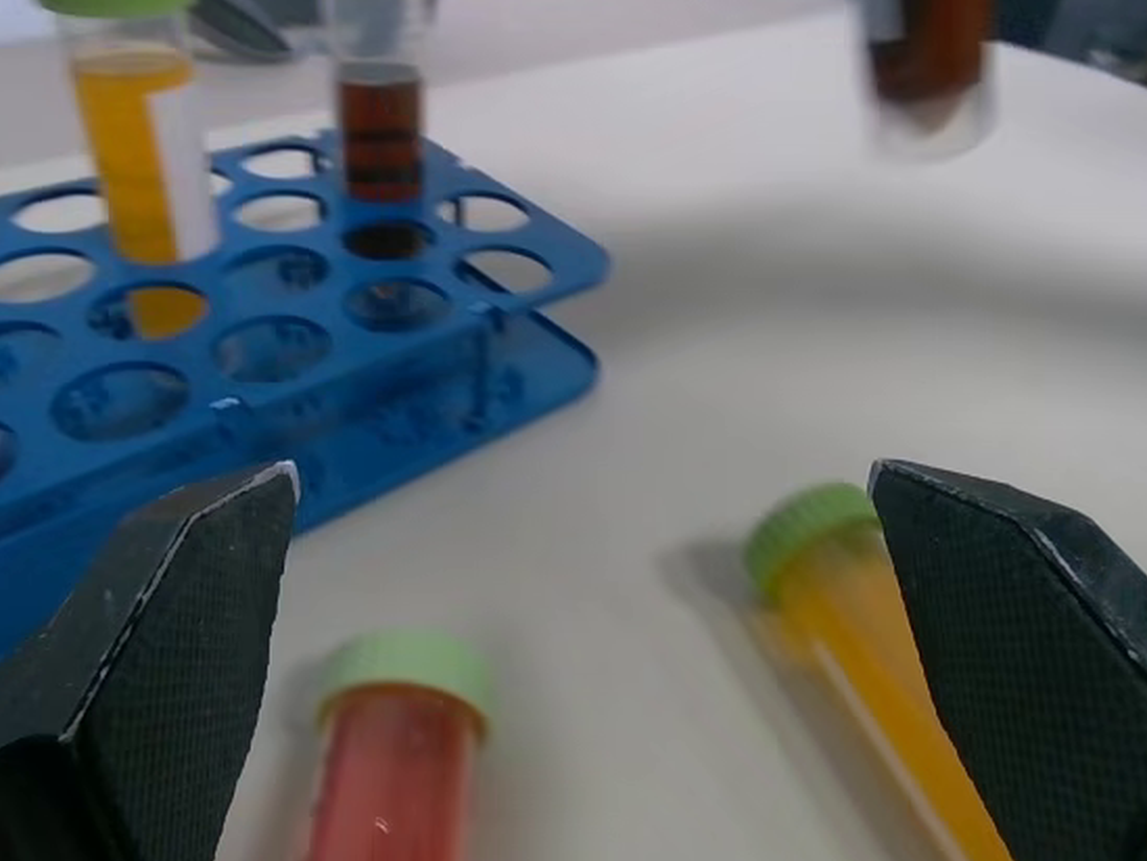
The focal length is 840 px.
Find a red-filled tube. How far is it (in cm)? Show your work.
Location: (406, 692)
Edges: (323, 769), (468, 791)
Apparent size = √((468 - 323)² + (791 - 769)²) = 147 px
True size ≈ 2.5 cm
Distance from the camera = focal length · true size / apparent size = 840 · 2.5 / 147 = 14.3 cm
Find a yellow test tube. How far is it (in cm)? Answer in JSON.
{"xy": [817, 563], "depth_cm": 18.5}
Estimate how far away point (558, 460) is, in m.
0.23
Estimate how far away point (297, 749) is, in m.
0.16
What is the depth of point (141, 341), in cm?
19.0
